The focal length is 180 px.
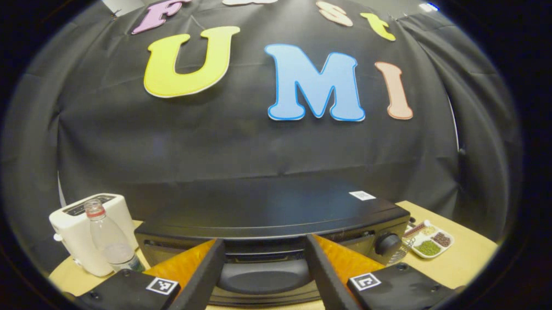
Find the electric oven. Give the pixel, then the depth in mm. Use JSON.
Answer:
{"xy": [269, 220], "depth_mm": 185}

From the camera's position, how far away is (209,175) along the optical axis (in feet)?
1.653

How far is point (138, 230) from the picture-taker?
134 mm

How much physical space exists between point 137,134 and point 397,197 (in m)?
1.061

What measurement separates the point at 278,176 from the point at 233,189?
244mm

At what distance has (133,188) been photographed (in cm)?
45.5

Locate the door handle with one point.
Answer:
(264, 276)

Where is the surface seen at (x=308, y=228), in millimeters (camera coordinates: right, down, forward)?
(35, 85, 165)

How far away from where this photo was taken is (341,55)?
0.567 m

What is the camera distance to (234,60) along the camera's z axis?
1.639 ft

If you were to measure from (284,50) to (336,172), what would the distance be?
0.513 meters

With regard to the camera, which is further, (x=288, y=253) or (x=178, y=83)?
(x=178, y=83)

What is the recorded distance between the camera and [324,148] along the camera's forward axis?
0.552 meters

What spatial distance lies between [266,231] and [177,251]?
0.331 feet

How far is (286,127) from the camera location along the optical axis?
0.532 meters

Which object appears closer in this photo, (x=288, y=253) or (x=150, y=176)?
(x=288, y=253)

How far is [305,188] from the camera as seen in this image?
300 millimetres

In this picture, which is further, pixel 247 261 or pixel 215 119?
pixel 215 119

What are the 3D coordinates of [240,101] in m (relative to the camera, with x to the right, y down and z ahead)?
(-0.105, -0.187, 0.505)
